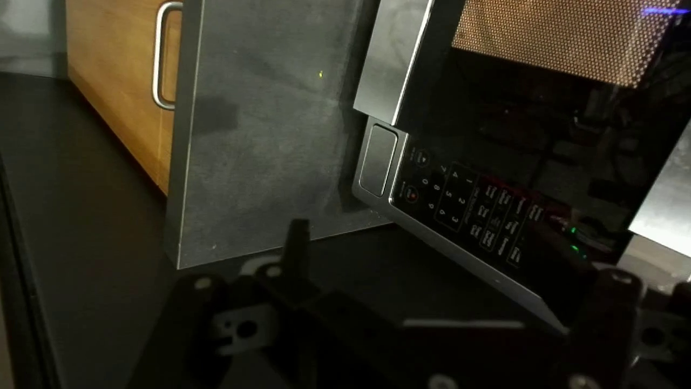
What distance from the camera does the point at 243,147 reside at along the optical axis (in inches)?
13.85

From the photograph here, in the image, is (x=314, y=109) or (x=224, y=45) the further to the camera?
(x=314, y=109)

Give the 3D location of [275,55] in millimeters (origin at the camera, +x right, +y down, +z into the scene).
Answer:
(-59, -117, 334)

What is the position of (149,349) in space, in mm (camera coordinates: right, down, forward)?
(-41, 33, 83)

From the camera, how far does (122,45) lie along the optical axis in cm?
57.9

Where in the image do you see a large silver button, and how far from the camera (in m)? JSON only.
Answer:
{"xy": [379, 161], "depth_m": 0.392}

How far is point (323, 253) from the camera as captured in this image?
1.477ft

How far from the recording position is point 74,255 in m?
0.400

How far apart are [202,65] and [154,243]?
0.227 metres

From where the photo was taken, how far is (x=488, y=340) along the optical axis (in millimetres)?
92

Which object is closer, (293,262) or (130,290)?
(293,262)

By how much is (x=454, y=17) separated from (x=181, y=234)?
297 mm

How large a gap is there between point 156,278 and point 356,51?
291 mm

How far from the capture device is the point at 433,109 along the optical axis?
1.088 ft

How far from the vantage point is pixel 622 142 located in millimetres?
243

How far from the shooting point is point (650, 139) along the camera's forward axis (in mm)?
233

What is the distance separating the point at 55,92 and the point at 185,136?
81.7 centimetres

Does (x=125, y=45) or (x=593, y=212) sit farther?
(x=125, y=45)
